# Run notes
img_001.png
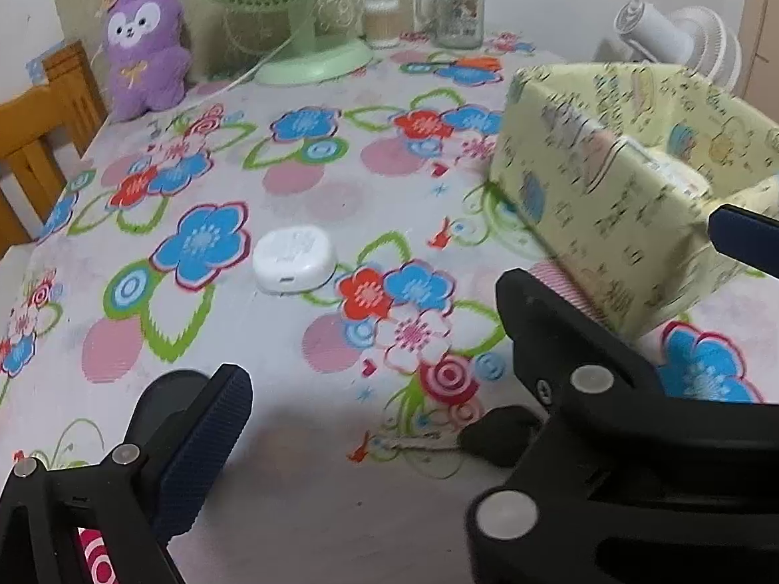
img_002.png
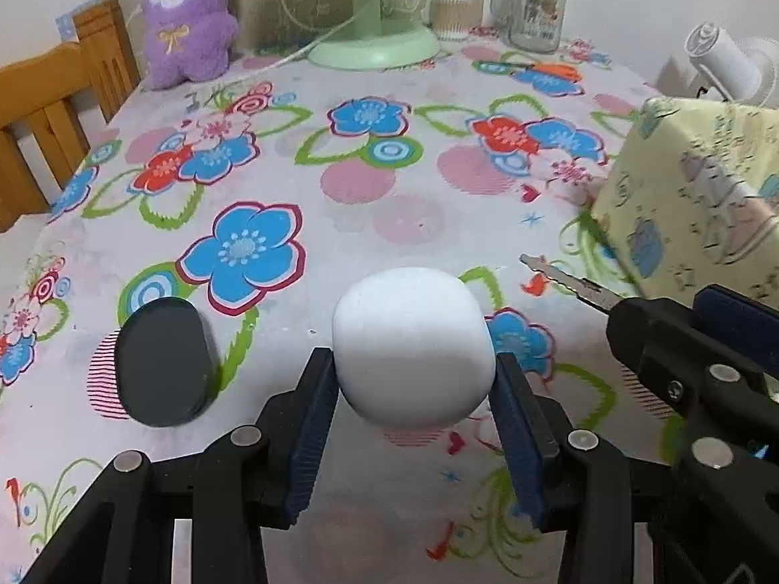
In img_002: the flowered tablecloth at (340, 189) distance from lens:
10.9 inches
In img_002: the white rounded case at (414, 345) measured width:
1.8 inches
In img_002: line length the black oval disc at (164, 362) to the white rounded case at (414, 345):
5.2 inches
